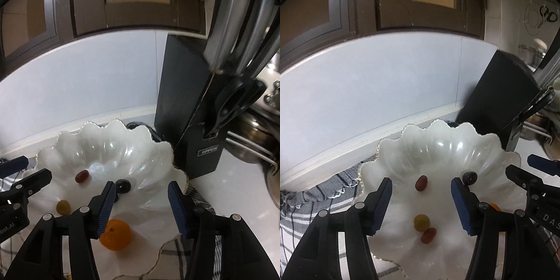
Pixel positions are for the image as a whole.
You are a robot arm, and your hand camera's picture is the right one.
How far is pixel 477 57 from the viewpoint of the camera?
0.290 metres

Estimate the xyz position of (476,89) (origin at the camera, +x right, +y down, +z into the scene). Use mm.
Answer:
(120, -110, 252)

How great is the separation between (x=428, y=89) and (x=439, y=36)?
0.416 ft

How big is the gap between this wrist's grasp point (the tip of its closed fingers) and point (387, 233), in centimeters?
10.5

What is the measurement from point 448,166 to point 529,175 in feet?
0.559

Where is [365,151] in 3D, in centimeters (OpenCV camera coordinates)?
(-12.0, 2.5, 27.3)

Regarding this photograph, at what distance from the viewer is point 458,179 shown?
0.107 meters

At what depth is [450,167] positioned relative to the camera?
258 millimetres

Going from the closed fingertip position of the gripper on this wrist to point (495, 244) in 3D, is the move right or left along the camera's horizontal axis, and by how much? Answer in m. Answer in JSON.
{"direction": "right", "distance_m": 0.035}

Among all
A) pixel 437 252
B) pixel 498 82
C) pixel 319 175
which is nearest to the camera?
pixel 437 252

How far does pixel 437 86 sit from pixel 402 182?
8.92 inches

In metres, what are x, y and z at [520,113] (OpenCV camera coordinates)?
(0.179, -0.049, 0.184)

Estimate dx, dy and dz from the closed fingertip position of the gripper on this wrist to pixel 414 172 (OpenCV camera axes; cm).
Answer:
(-1.3, 2.1, 12.0)

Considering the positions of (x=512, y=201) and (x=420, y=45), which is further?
(x=420, y=45)

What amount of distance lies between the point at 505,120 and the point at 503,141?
0.048m

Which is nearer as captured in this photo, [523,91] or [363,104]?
[523,91]

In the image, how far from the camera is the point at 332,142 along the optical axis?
235mm

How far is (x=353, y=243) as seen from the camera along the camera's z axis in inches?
1.66

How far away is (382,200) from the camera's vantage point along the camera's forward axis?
86mm

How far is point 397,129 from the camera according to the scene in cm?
29.5

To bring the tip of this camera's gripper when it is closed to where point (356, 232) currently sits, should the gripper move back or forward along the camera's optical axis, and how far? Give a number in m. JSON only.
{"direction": "back", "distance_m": 0.079}

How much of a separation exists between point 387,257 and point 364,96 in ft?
0.830

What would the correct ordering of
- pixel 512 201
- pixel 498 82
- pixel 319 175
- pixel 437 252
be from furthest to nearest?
1. pixel 319 175
2. pixel 498 82
3. pixel 512 201
4. pixel 437 252

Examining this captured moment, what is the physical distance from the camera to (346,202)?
210mm

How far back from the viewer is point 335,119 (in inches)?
8.38

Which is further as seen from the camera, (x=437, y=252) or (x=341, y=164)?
(x=341, y=164)

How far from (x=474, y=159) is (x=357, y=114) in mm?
251
